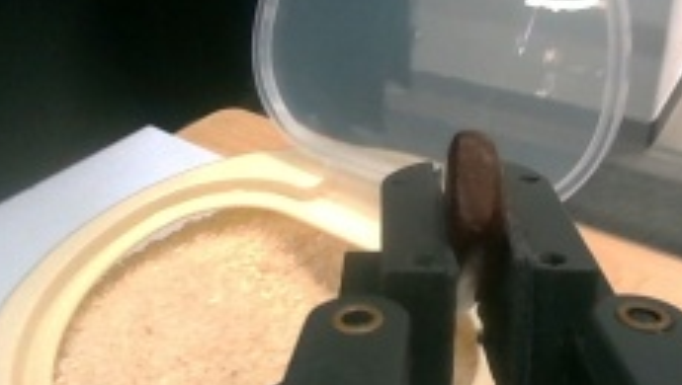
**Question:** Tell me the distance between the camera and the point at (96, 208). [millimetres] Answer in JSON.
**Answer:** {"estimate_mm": 547}

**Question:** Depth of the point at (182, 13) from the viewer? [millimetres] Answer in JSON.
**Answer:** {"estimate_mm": 1441}

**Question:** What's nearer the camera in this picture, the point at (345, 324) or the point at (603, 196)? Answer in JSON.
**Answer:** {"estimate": "point at (345, 324)"}

